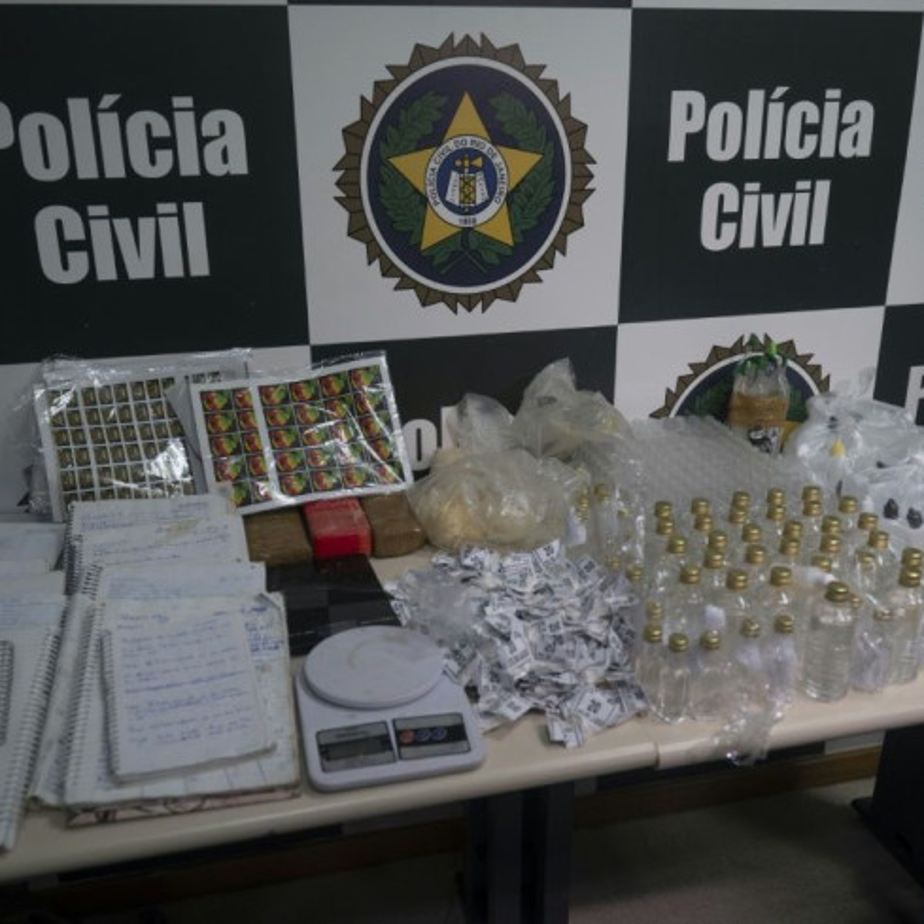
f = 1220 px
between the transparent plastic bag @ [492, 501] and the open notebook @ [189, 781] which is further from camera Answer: The transparent plastic bag
